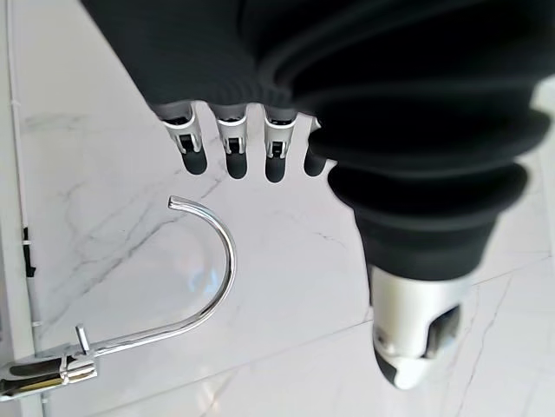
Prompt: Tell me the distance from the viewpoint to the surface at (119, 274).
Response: approximately 0.454 metres

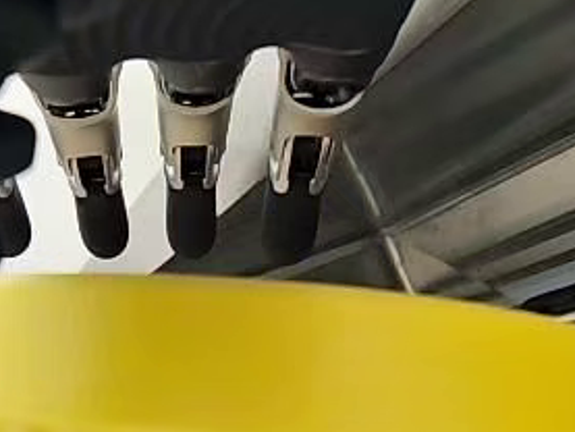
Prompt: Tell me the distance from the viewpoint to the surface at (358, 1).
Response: approximately 0.099 metres

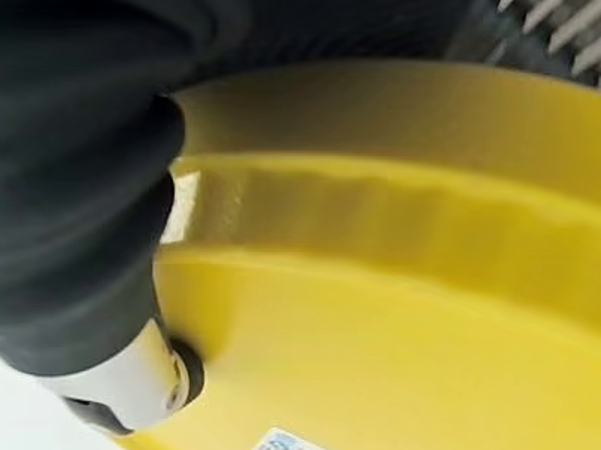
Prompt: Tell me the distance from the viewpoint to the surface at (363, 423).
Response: approximately 0.127 metres

